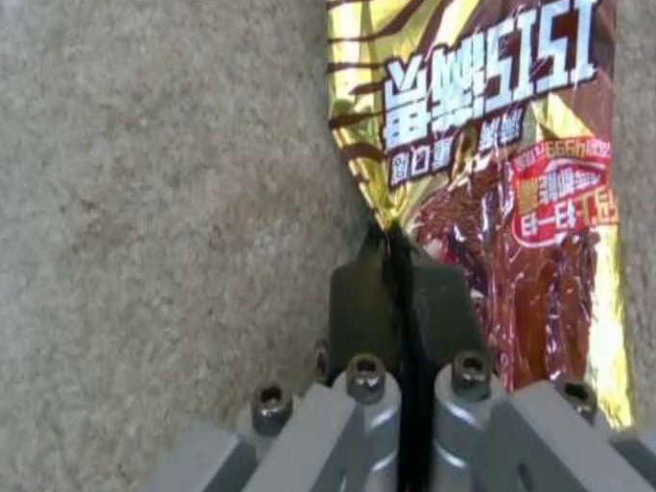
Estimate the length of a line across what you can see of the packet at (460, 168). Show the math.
Real size ≈ 7.7 cm
Edge pixels: (351, 171), (609, 165)
Apparent size = √((609 − 351)² + (171 − 165)²) = 258 px
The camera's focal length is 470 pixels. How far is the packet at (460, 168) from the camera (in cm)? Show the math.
Depth = focal length × real size / apparent size = 470 × 7.7 / 258 = 14.0 cm
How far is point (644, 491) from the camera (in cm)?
6.3
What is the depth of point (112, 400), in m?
0.123
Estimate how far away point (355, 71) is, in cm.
12.6
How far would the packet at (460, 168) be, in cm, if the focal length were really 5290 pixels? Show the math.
Depth = focal length × real size / apparent size = 5290 × 7.7 / 258 = 157.9 cm
